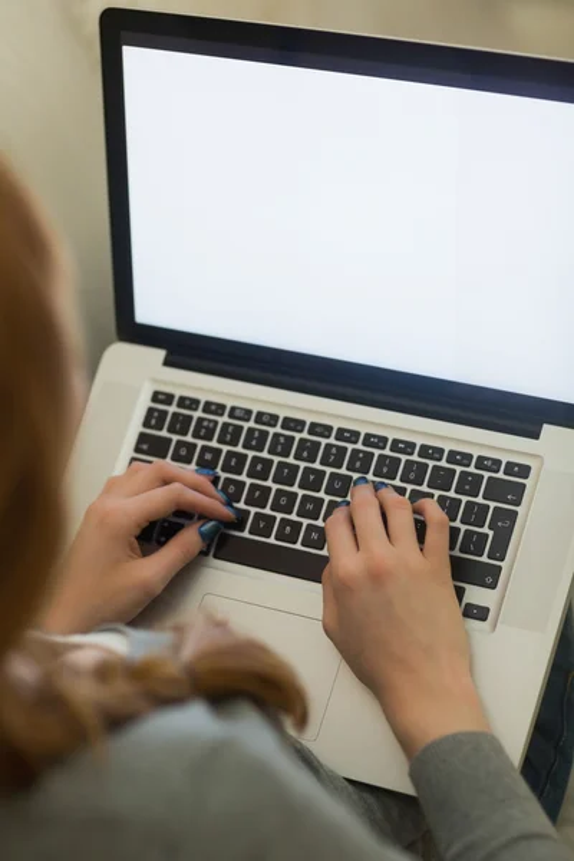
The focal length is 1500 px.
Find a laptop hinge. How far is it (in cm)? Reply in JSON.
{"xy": [362, 396], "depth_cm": 106.9}
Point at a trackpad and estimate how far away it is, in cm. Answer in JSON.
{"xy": [289, 646], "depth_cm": 100.3}
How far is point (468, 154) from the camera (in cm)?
95.3
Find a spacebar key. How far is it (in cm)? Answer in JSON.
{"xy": [270, 557], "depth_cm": 102.9}
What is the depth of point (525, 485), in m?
1.02
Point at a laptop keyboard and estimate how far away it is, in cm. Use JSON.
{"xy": [322, 477], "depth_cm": 104.5}
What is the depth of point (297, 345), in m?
1.08
